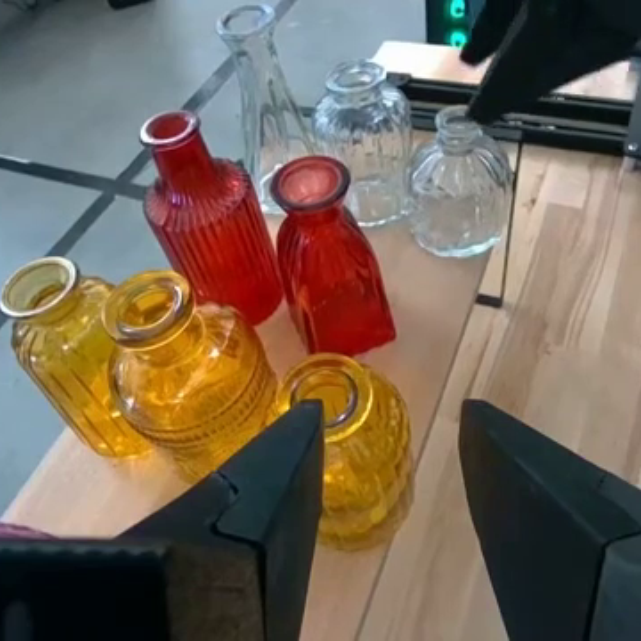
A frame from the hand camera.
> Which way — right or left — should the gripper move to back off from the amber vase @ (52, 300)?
right
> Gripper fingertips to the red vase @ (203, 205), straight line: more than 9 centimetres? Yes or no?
yes
